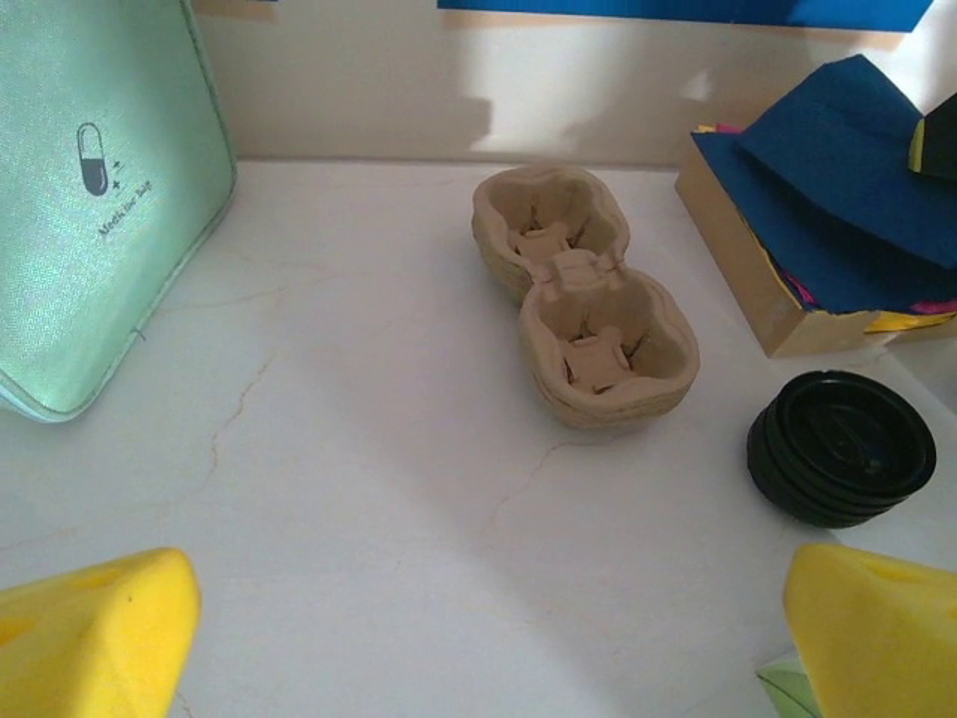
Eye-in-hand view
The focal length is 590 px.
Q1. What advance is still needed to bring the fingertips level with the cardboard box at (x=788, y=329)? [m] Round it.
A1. 0.33

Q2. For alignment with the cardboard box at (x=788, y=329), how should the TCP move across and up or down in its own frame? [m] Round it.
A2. right by 0.22, then down by 0.09

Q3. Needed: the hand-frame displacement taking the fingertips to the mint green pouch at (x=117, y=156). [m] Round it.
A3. left by 0.22, then up by 0.03, then forward by 0.30

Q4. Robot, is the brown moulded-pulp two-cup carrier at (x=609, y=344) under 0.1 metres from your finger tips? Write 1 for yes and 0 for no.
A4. 0

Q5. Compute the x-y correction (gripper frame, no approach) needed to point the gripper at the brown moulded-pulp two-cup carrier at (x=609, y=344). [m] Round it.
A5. right by 0.09, then down by 0.10

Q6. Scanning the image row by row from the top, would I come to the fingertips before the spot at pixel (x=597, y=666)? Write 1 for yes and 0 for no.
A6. 1

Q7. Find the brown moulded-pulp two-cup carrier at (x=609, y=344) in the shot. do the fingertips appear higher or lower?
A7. lower

